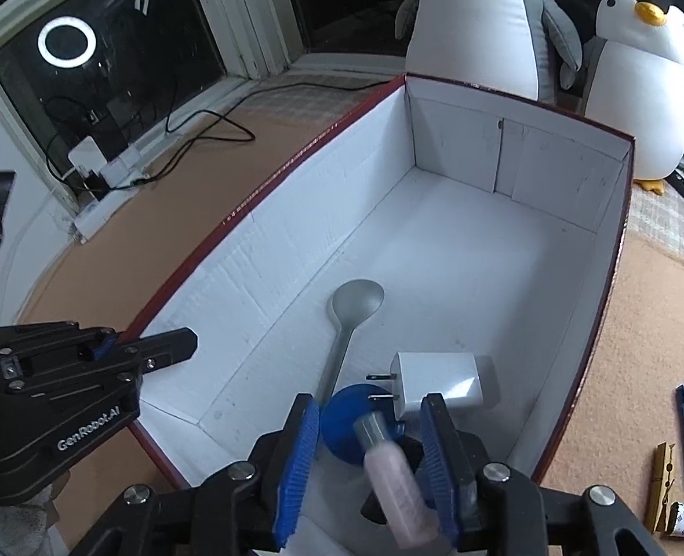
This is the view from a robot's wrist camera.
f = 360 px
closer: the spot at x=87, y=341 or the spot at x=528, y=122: The spot at x=87, y=341
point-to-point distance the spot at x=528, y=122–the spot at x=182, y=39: 592 millimeters
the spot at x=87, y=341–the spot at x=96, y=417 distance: 78 millimeters
